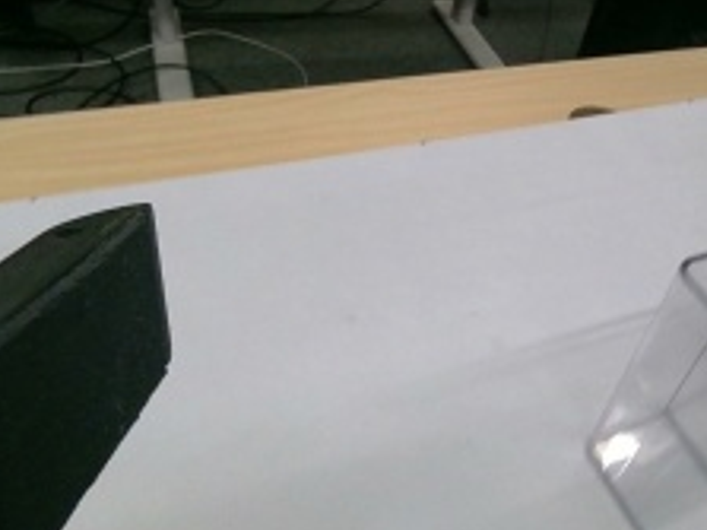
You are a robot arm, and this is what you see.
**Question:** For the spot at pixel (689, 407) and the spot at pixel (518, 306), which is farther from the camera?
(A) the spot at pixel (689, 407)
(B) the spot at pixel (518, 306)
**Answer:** B

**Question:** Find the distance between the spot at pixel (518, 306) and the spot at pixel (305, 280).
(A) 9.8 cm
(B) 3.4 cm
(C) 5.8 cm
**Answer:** A

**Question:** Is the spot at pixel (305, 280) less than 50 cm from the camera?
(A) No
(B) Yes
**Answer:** B

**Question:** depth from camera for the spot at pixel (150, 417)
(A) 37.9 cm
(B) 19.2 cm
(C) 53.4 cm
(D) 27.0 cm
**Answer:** D

